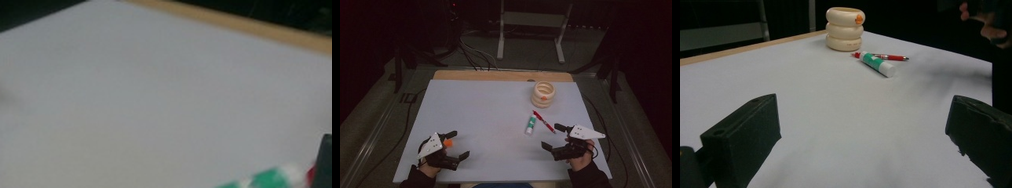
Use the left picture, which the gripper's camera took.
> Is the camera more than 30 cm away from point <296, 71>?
Yes.
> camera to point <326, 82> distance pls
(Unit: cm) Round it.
Looks like 40 cm.
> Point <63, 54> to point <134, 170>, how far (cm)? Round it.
My estimate is 27 cm.
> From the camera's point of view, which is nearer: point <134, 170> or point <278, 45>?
Closer: point <134, 170>
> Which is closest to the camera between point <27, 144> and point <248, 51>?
Pretty sure it's point <27, 144>.
